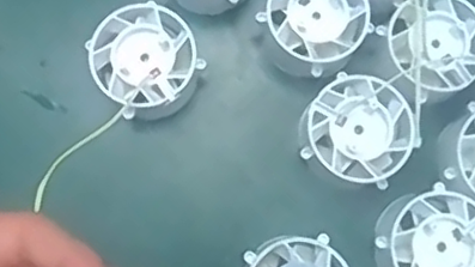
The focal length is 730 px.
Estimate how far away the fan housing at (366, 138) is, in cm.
35.7
